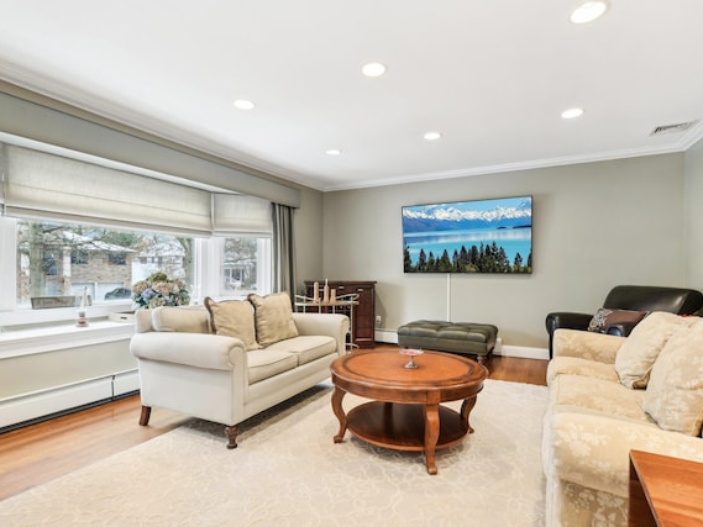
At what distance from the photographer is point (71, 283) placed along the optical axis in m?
3.42

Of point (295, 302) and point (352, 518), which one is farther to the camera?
point (295, 302)

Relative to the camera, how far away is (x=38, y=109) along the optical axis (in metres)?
2.61

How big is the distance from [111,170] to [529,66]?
3.54 m

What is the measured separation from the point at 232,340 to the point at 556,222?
4028mm

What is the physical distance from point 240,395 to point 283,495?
74cm

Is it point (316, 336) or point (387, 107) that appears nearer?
point (387, 107)

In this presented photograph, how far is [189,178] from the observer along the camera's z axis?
12.4 feet

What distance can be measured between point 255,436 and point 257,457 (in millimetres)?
302

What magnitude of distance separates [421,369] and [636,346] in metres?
1.25

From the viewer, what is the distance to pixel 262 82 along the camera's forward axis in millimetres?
2639

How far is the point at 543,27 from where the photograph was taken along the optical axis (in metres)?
2.03

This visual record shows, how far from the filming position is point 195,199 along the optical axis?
429 cm

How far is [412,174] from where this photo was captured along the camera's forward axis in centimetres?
524

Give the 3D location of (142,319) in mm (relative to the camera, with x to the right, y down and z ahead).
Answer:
(-1522, 405, 2736)

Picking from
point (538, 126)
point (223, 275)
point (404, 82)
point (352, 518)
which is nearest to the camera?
point (352, 518)

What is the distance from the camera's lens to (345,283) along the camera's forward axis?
17.3ft

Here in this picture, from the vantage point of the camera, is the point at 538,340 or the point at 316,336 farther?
the point at 538,340

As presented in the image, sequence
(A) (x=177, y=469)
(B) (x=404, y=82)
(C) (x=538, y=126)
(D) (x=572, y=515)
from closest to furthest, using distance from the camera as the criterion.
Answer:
(D) (x=572, y=515) < (A) (x=177, y=469) < (B) (x=404, y=82) < (C) (x=538, y=126)

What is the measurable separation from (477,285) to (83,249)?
4.45 m

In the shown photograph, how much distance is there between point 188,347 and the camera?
2.45 m

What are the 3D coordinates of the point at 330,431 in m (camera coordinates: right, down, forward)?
(-0.15, 1.16, 2.60)

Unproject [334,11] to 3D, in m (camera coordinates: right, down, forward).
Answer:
(-0.09, -1.27, 1.91)
